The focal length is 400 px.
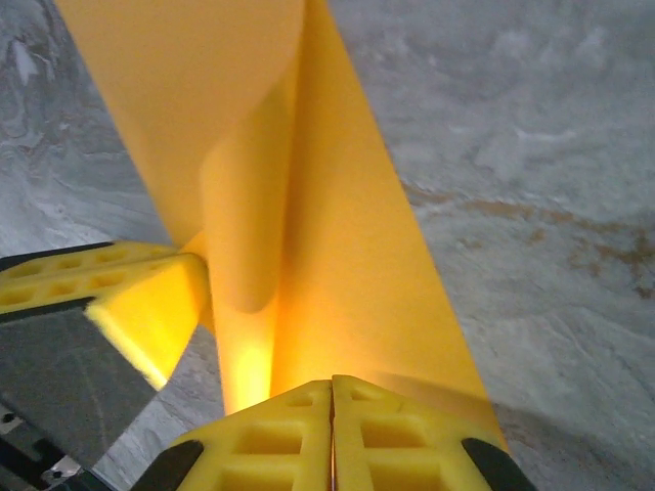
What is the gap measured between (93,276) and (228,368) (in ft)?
0.166

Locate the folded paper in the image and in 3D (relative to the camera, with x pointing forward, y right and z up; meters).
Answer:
[347,246], at (0.100, 0.005, 0.000)

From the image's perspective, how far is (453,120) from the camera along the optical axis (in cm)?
7.5

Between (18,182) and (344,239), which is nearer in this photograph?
(344,239)

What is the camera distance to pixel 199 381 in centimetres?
17.6

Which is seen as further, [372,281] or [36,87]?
[36,87]

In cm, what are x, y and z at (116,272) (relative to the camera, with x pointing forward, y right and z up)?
(12.4, -6.7, -0.8)

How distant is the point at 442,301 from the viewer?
0.290 ft

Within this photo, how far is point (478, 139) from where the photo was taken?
74 mm

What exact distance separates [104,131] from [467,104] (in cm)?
14.4

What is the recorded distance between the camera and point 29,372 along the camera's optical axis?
0.343 feet

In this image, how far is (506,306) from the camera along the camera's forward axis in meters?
0.080

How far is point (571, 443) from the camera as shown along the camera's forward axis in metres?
0.081

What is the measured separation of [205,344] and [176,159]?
0.246 ft

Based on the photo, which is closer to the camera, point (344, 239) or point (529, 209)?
point (529, 209)

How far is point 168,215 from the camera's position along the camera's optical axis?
0.148 metres

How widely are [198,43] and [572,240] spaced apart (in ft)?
0.346

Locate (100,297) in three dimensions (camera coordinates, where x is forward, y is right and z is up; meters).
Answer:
(0.110, -0.063, -0.014)
